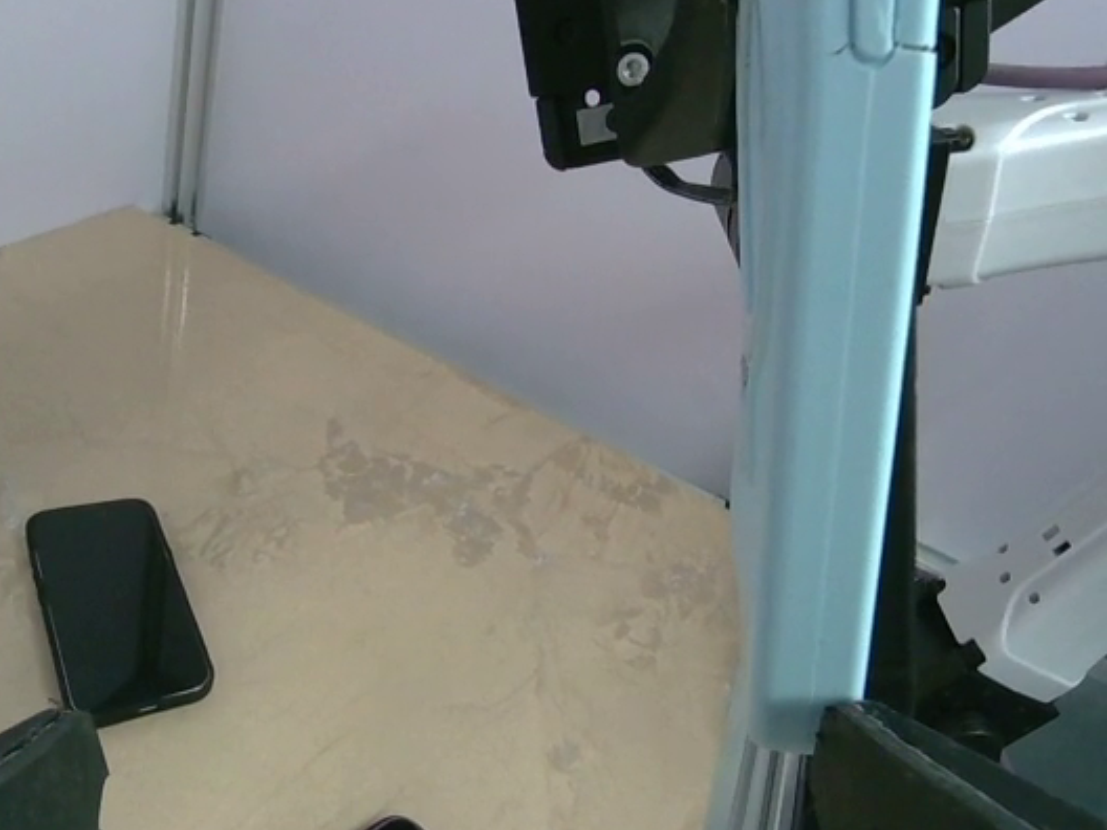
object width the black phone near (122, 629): 74 mm
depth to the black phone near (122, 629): 447 mm
